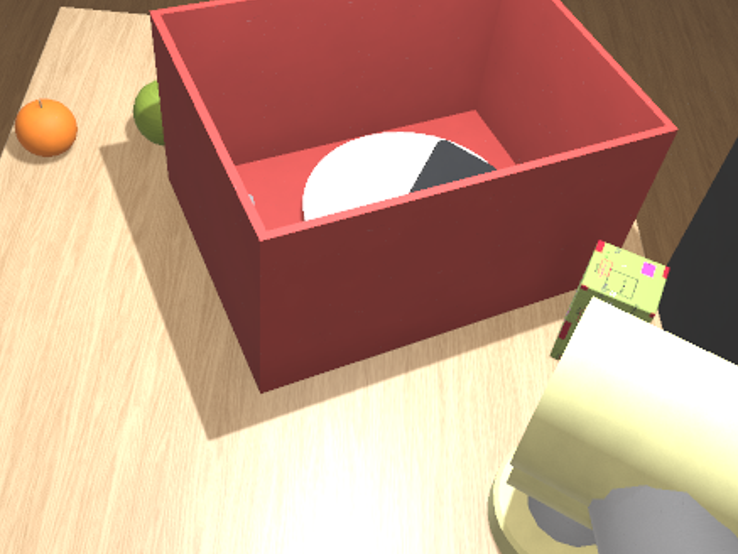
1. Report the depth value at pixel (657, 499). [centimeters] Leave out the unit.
42.8
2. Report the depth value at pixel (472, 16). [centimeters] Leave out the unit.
99.6
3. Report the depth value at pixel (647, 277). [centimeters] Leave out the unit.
81.7
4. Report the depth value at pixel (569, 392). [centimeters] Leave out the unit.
43.8
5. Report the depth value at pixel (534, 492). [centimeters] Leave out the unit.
68.4
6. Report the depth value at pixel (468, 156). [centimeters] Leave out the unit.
97.0
